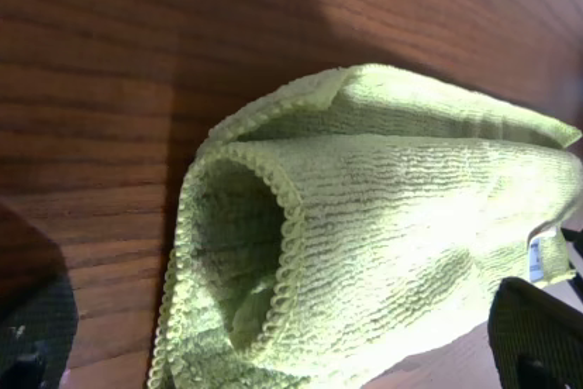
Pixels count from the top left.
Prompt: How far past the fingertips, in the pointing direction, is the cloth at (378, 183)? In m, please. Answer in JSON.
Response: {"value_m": 0.030}

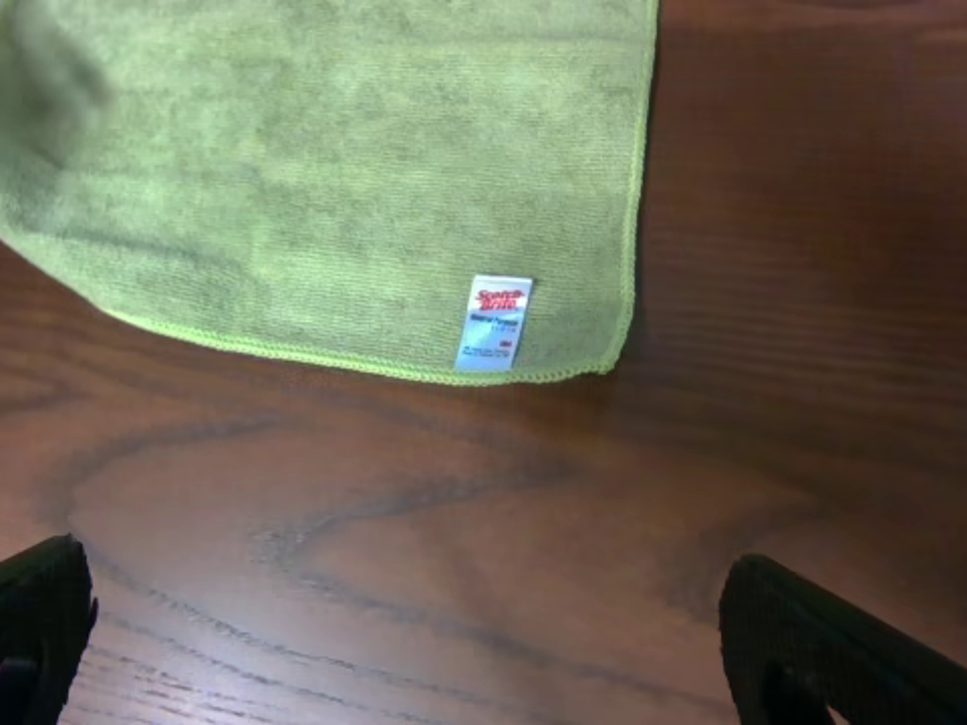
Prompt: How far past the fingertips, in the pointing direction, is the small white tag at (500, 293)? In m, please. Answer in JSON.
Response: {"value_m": 0.155}

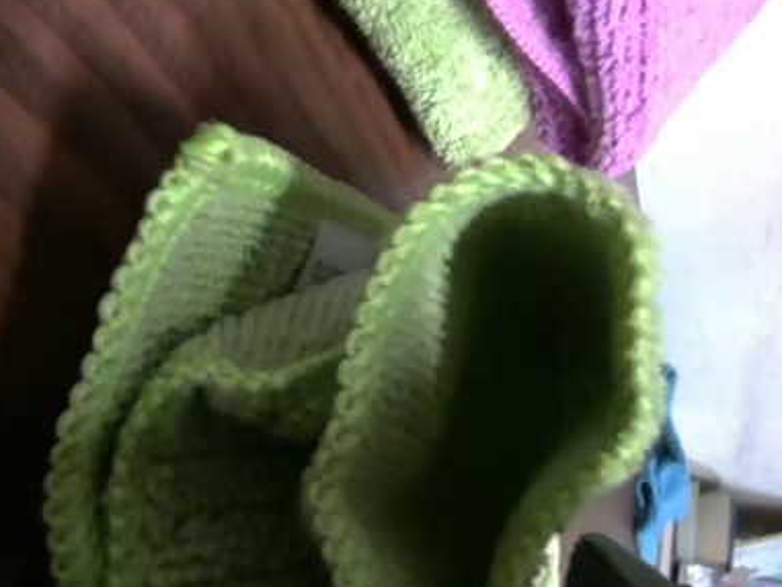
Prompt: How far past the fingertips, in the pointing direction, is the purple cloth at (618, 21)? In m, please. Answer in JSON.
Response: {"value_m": 0.062}

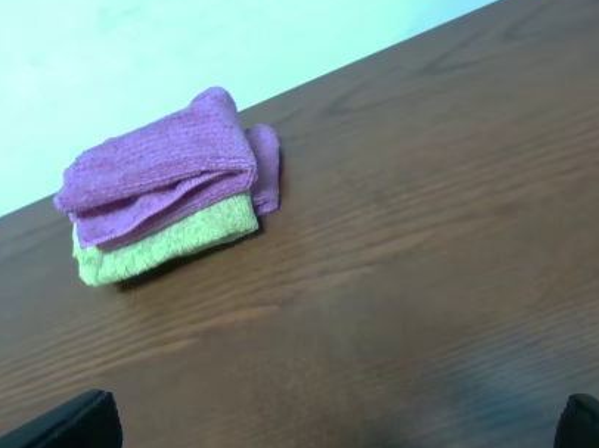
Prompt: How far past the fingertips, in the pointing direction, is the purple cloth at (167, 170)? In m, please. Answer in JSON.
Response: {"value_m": 0.272}

